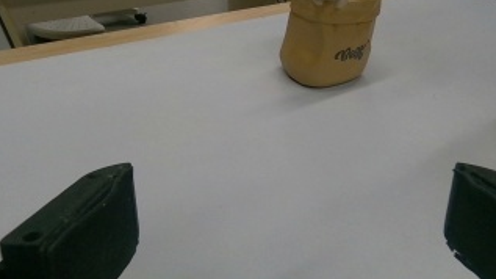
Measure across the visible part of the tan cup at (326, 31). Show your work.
True size ≈ 7.4 cm
Endpoints: (289, 24), (370, 41)
Apparent size = √((370 - 289)² + (41 - 24)²) = 83 px
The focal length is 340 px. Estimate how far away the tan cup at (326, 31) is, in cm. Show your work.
Distance = focal length · true size / apparent size = 340 · 7.4 / 83 = 30.3 cm
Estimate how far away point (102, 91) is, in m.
0.302
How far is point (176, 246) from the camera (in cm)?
18.4
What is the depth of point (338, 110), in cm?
29.0
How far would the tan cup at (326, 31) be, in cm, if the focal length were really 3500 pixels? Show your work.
Distance = focal length · true size / apparent size = 3500 · 7.4 / 83 = 312.0 cm
